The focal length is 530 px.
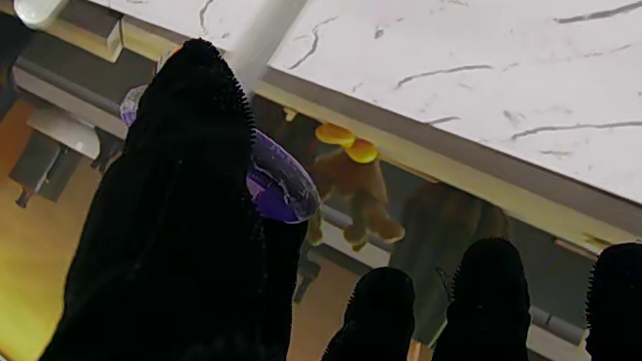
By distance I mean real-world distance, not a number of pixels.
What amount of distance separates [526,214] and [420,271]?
142mm

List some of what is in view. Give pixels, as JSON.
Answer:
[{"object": "purple ring", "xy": [278, 179]}]

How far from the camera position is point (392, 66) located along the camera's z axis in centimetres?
35.8

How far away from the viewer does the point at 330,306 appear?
673 millimetres

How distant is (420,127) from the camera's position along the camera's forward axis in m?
0.67

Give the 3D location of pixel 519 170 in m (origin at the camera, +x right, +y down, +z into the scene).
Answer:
(0.238, -0.012, 0.628)

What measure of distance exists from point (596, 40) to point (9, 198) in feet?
2.95

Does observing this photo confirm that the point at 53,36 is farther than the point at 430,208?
Yes

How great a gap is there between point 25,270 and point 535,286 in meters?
0.73

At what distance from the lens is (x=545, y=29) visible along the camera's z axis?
237mm

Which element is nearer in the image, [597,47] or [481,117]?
[597,47]

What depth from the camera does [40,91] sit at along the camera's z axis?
0.91 metres

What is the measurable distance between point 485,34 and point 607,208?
419 millimetres

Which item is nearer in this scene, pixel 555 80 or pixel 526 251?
pixel 555 80

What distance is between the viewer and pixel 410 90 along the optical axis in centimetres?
38.0

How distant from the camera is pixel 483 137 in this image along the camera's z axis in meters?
0.39

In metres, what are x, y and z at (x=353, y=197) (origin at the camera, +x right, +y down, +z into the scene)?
(0.043, 0.020, 0.689)

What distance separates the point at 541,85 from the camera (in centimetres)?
28.3
